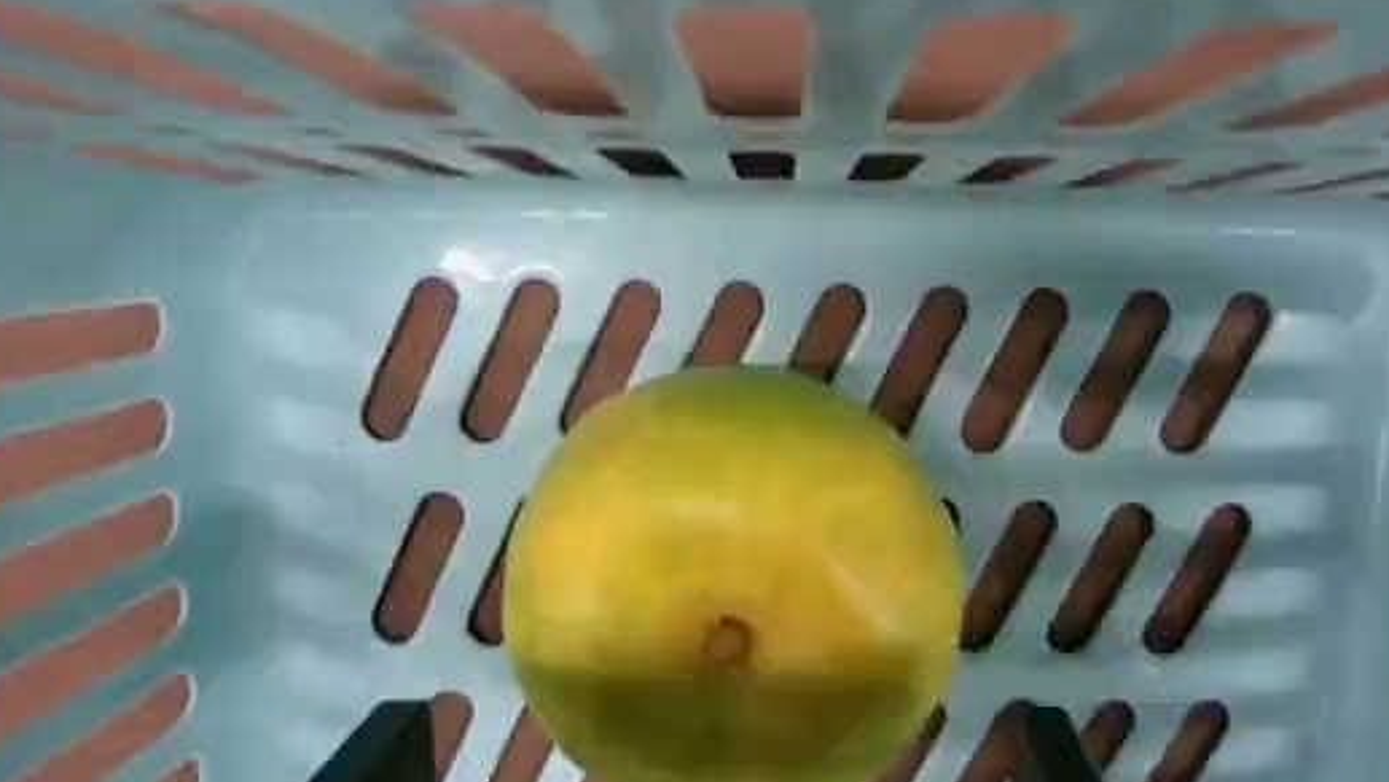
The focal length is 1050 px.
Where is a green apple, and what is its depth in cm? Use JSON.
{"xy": [737, 597], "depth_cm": 16.7}
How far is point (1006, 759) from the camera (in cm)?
24.3
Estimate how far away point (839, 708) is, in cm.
17.1
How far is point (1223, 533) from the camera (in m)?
0.232
